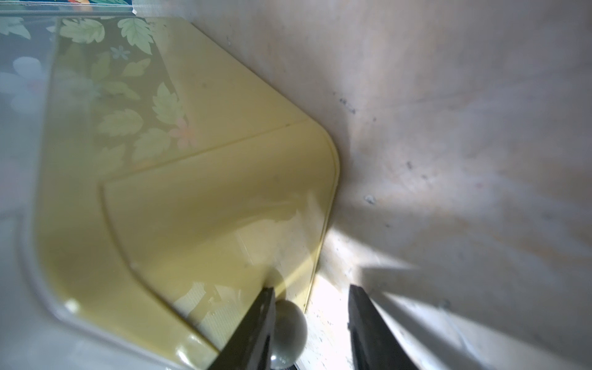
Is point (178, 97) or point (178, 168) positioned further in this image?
point (178, 97)

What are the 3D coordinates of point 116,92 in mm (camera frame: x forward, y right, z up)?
(75, -68, 30)

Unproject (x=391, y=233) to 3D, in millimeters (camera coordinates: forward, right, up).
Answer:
(72, 30, -17)

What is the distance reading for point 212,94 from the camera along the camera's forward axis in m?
0.08

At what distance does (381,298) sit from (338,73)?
3.38 inches

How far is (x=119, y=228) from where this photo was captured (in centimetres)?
4.4

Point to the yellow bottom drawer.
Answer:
(224, 208)

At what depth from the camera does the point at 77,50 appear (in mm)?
96

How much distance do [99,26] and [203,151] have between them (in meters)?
0.14

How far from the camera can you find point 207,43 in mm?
128

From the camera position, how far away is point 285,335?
0.316ft

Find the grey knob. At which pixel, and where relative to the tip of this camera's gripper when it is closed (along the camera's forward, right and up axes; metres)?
(290,327), offset (0.003, -0.008, -0.014)

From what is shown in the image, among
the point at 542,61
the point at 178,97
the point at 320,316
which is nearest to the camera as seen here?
the point at 542,61

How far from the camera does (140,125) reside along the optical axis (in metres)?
0.06

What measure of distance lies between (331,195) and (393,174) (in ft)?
0.09

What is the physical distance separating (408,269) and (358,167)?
0.04m

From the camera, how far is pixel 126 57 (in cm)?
9.8

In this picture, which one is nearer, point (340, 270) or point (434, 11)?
point (434, 11)

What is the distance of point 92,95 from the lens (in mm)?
71
